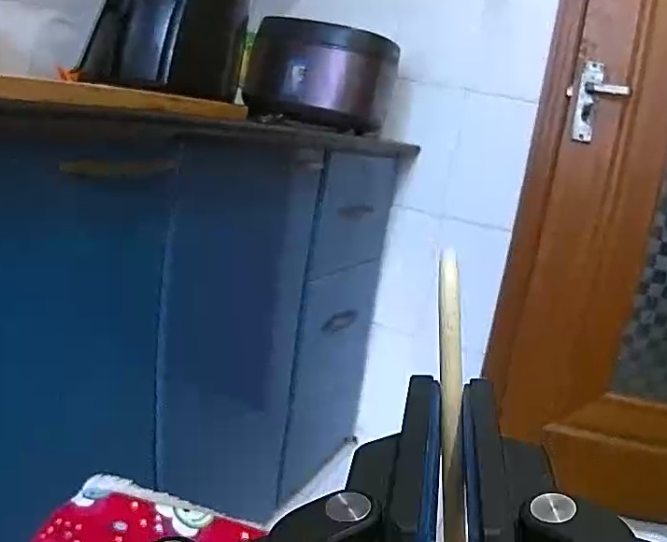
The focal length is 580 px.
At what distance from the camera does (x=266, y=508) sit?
1102mm

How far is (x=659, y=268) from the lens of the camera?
1110mm

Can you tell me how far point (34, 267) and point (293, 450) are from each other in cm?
78.9

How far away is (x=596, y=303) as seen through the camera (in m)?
1.172

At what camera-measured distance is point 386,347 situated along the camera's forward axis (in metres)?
1.428

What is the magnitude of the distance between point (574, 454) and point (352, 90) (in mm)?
968

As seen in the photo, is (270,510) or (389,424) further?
(389,424)

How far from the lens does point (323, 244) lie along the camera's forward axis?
3.478ft

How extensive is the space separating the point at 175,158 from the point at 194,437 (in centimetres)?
40.9

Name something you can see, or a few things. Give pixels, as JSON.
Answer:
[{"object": "wooden spoon", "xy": [450, 322]}]

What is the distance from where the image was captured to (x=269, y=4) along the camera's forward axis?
1417 millimetres

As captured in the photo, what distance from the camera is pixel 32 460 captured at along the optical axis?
523 mm

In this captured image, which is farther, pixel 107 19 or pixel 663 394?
pixel 663 394

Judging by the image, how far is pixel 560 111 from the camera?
1.138m

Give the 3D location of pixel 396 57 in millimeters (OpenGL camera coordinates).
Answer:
(118, 434, -1118)

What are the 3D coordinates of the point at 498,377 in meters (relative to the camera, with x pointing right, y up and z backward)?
(0.377, -0.250, -1.290)

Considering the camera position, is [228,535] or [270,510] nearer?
[228,535]

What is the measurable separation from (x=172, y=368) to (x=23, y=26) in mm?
649
